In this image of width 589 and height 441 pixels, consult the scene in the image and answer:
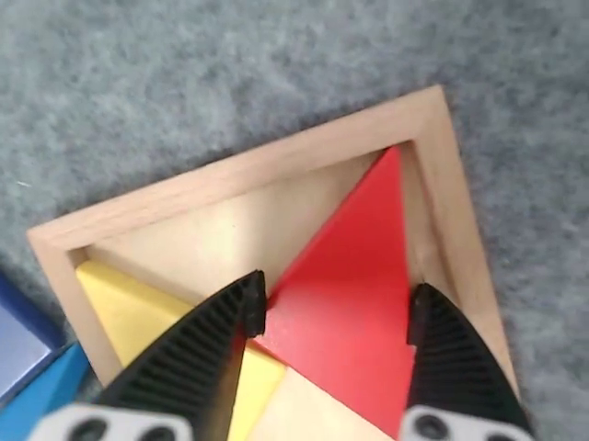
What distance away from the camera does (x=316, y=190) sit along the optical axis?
11.8cm

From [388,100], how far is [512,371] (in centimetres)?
8.7

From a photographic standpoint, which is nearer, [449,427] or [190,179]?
[449,427]

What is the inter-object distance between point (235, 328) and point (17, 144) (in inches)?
3.40

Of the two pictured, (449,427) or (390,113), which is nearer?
(449,427)

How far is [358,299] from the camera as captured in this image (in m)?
0.12

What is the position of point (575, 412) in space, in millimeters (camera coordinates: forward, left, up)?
(132, -87, -61)

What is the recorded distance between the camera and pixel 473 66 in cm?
10.5

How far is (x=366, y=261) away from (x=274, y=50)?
0.200ft

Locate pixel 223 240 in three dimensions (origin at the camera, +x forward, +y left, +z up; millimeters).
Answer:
(124, 24, -6)

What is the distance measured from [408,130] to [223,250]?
0.06 m

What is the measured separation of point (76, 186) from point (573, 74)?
139mm

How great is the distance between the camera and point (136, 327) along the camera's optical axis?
0.416 ft

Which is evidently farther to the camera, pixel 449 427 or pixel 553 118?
pixel 553 118

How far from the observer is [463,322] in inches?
4.01

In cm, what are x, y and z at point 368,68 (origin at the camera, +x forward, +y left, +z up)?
(10.8, -1.7, 4.0)

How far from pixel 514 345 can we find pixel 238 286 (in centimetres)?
8.5

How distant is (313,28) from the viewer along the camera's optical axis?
0.11m

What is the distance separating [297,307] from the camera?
0.389 ft

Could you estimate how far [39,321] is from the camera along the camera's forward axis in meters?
0.13

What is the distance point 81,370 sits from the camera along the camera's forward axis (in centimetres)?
13.8
